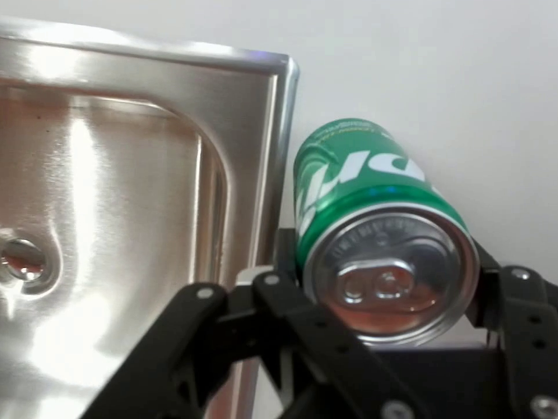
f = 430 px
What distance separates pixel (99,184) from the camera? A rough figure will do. Close to 37 cm.
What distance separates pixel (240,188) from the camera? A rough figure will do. Close to 25 cm.
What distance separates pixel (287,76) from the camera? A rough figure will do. Close to 23 cm.
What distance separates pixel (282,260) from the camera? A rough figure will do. Close to 14 cm.
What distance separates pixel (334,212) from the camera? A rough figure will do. Close to 13 cm.
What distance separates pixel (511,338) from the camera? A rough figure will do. Close to 9 cm.
